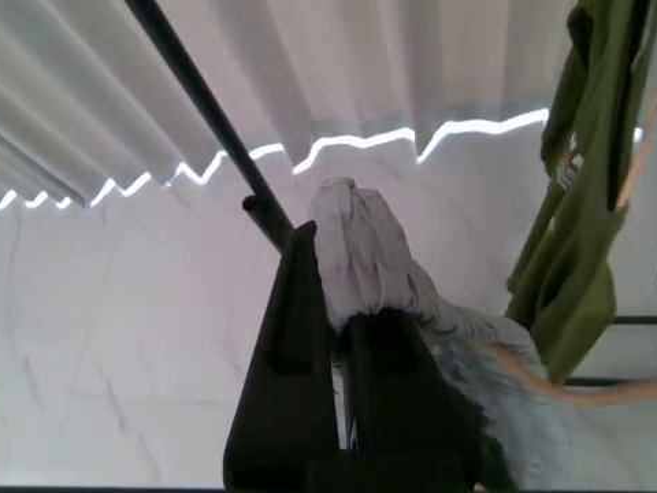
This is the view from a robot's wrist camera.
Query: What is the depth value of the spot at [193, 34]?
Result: ~1.15m
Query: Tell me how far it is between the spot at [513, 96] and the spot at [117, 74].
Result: ~1.14m
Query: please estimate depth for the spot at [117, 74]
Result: ~1.21m
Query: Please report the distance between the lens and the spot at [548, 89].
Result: ~1.29m
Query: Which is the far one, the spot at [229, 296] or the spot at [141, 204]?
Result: The spot at [141, 204]
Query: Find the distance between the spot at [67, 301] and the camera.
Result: ~1.51m
